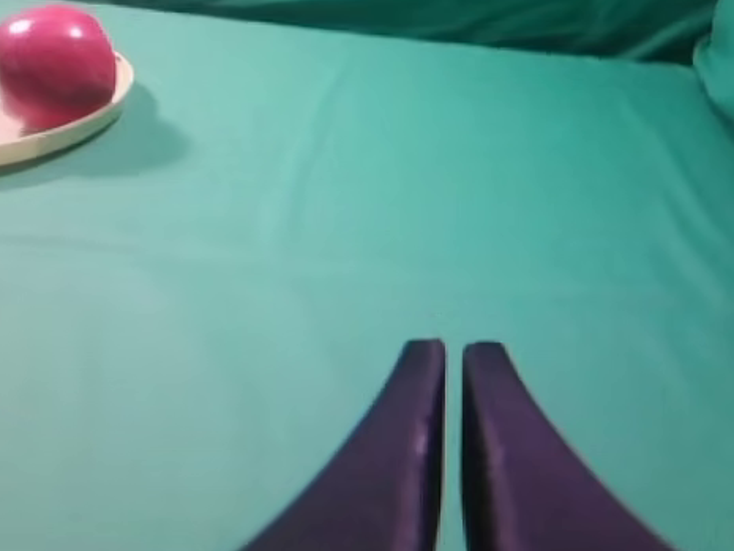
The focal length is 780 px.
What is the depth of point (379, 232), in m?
0.45
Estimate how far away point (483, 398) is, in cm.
9.7
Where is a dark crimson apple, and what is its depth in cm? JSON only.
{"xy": [51, 57], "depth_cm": 47.7}
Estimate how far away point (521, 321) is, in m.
0.40
